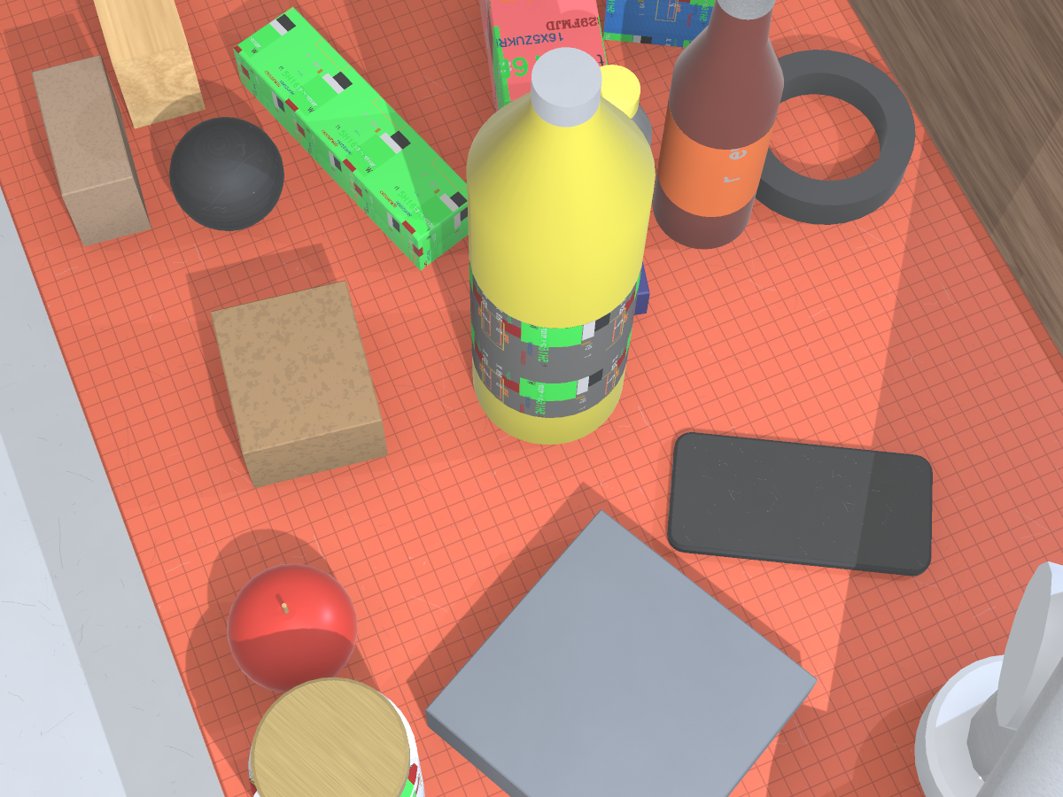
Distance from camera to the box @ (299, 383): does it exceed 60 inches? (Y/N)
N
What's the camera's distance to the bottle @ (555, 251)?
about 32.6 inches
How far off is point (650, 230) from whoever took this picture?
about 43.2 inches
Quick one: depth of the phone @ (801, 504)?
about 40.2 inches
Compute the depth of the ball @ (227, 174) in camera coordinates.
about 40.8 inches
Which is the closer of the two, point (1028, 529) or point (0, 212)?
point (1028, 529)
Can you tell if point (970, 738) is closer to the camera than point (83, 27)? (Y/N)
Y
Kindly provide the distance between the phone @ (801, 504) and point (1028, 529).
about 5.1 inches
